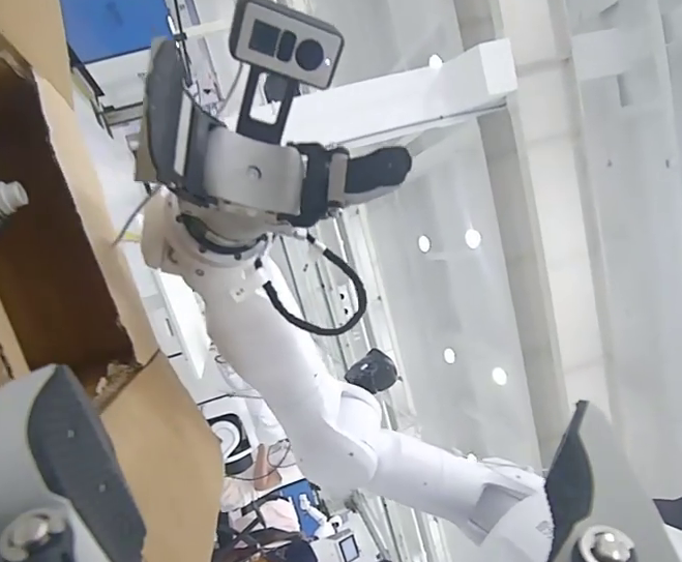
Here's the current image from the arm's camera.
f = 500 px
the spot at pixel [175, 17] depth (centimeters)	431
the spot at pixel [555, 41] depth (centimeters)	509
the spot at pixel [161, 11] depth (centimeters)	425
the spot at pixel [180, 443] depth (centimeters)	36
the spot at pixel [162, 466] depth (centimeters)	30
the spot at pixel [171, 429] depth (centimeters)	36
